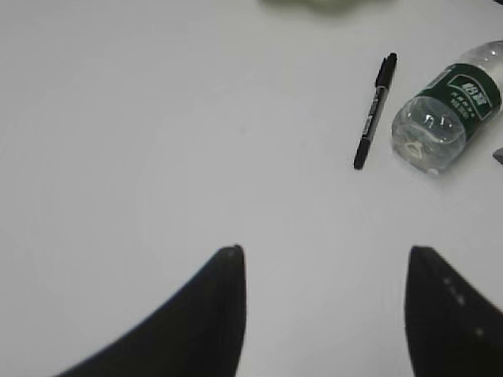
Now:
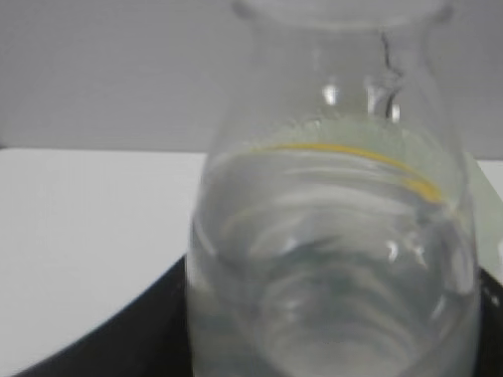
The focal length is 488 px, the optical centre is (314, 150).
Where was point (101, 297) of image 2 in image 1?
[149, 0]
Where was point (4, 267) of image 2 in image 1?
out of view
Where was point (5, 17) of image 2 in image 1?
out of view
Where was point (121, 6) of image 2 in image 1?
out of view
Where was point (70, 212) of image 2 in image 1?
out of view
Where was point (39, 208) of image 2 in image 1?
out of view
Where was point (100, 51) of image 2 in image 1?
out of view
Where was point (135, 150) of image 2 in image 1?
out of view
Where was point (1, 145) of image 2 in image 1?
out of view
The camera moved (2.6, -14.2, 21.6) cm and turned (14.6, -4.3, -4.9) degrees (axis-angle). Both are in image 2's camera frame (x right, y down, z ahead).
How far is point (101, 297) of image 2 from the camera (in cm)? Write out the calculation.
In image 1: (149, 0)
Lens distortion: small
With the camera's turn undone = (149, 0) rotated by (-14.6, 4.3, 4.9) degrees = (203, 119)
Disparity in y = 119 - 297 = -178 px
Pixels from centre = 119 - 150 = -31 px
Depth = (focal length · move down - pixels from centre · move ahead) / disparity = (488 · (-14.2) - (-31) · 21.6) / (-178) = (-6929.6 - (-669.6)) / (-178) = -6260 / (-178) = 35.2 cm
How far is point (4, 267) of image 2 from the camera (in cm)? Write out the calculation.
In image 1: out of view, so can't triangulate
Depth by eye ≈ 38.0 cm
